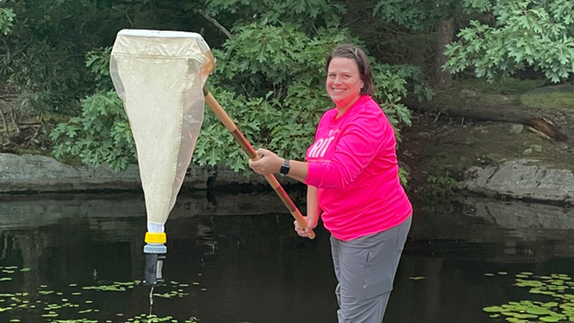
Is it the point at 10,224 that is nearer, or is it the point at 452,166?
the point at 10,224

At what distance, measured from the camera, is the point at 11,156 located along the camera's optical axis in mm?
12922

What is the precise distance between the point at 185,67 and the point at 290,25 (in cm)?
674

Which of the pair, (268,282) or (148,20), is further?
(148,20)

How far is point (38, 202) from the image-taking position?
39.6ft

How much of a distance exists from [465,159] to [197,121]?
1068 centimetres

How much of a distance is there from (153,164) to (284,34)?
6309 mm

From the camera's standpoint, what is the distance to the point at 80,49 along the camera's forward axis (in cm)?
1284

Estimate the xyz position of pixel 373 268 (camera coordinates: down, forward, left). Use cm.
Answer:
(44, 362, -36)

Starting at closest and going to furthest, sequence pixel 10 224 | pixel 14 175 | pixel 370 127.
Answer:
pixel 370 127, pixel 10 224, pixel 14 175

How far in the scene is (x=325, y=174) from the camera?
3330 mm

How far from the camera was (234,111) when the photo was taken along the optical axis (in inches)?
380

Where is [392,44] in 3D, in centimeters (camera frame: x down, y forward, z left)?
(-168, 1259, -150)

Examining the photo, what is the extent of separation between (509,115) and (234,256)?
679 centimetres

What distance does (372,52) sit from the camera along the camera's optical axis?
42.2ft

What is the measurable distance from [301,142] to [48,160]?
5.17m

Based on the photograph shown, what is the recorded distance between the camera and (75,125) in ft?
37.2

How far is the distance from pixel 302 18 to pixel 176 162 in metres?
7.08

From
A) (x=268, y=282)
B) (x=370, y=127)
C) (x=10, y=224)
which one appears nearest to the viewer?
(x=370, y=127)

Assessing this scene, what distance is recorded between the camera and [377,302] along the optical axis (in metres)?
3.68

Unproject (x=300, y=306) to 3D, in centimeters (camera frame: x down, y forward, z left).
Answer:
(113, 690, -11)

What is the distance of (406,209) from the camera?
12.1 ft

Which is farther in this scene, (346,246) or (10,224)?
(10,224)
